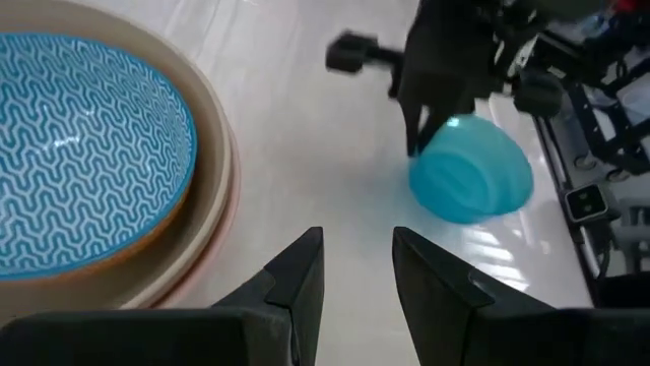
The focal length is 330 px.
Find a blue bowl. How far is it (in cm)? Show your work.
Location: (470, 174)
Edge pixels: (439, 215), (508, 136)
Size in pixels = sqrt((508 - 439)^2 + (215 - 136)^2) = 105 px
Physical size ≈ 9.7 cm
Depth = focal length * physical size / size in pixels = 330 * 9.7 / 105 = 30.5 cm
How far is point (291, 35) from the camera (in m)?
0.396
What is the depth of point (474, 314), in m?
0.058
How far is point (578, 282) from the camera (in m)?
0.361
